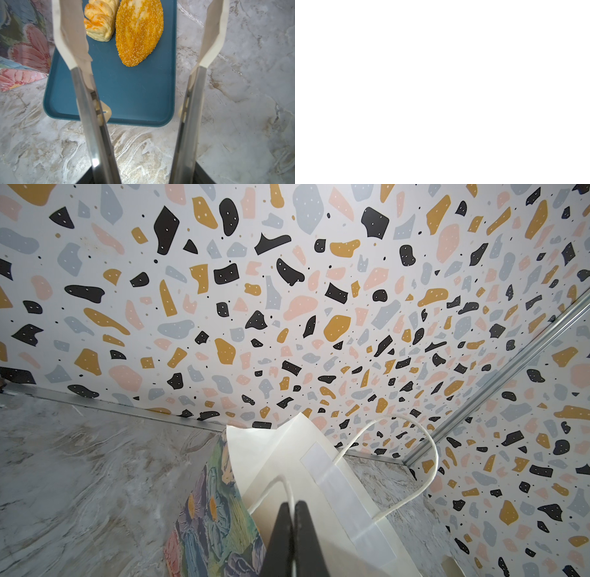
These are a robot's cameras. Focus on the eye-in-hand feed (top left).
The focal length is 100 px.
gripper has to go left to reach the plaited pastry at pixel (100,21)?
Yes

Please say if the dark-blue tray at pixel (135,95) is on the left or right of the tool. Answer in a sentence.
The dark-blue tray at pixel (135,95) is positioned to the gripper's left.

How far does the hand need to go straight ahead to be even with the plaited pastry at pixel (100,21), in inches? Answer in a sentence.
Along where the gripper points, the separation between its tips and the plaited pastry at pixel (100,21) is 7.0 in.

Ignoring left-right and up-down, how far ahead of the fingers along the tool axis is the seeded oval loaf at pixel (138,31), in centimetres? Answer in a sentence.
For the fingertips to be even with the seeded oval loaf at pixel (138,31), the arm must advance 15.0 cm.

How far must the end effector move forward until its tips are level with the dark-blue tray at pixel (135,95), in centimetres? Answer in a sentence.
Moving straight along its axis, the tool tip reaches the level of the dark-blue tray at pixel (135,95) after 13.2 cm.

